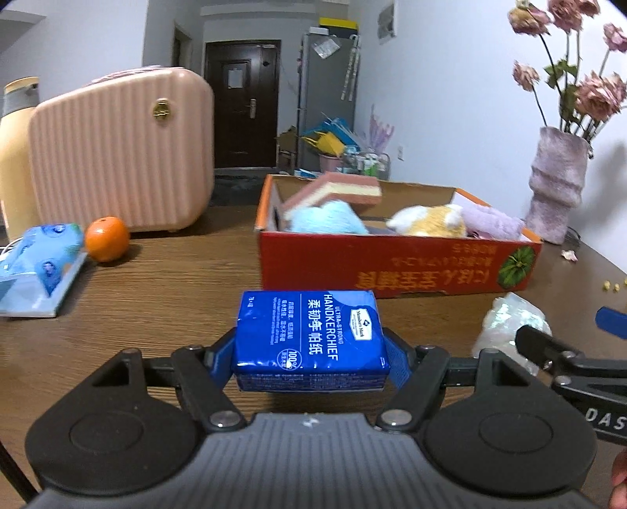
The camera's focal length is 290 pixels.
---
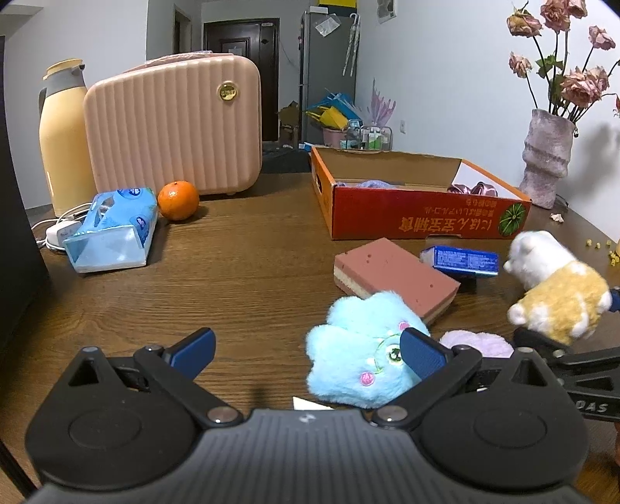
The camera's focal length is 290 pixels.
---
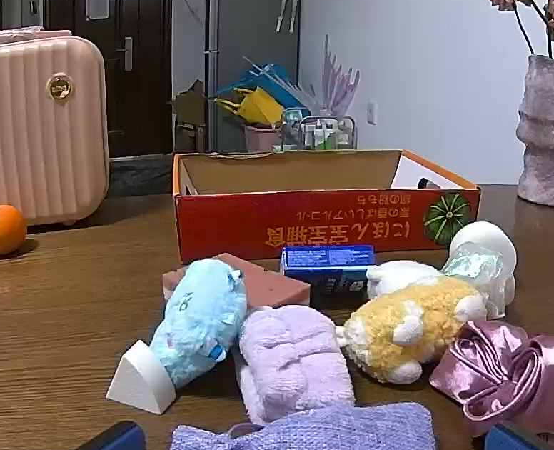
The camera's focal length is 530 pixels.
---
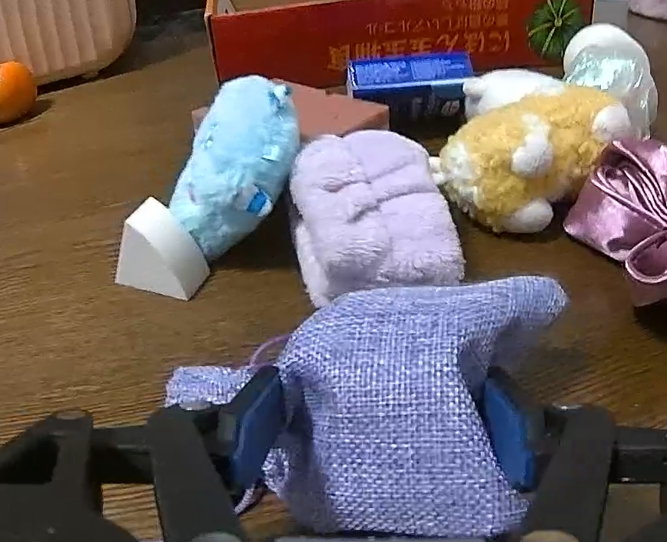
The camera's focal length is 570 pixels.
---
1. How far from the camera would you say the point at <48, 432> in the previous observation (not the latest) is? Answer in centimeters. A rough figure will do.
about 29 cm
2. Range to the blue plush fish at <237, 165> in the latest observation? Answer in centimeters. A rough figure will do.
about 23 cm
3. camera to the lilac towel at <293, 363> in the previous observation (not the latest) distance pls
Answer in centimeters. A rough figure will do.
about 29 cm
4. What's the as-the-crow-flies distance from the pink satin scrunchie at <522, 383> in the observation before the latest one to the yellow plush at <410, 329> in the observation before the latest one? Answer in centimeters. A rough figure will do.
about 9 cm
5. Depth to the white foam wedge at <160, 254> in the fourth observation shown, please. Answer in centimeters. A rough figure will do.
about 23 cm
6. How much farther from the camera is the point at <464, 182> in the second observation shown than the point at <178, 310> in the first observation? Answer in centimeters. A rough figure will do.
27 cm
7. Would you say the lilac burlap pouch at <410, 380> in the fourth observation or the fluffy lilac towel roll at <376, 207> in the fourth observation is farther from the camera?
the fluffy lilac towel roll
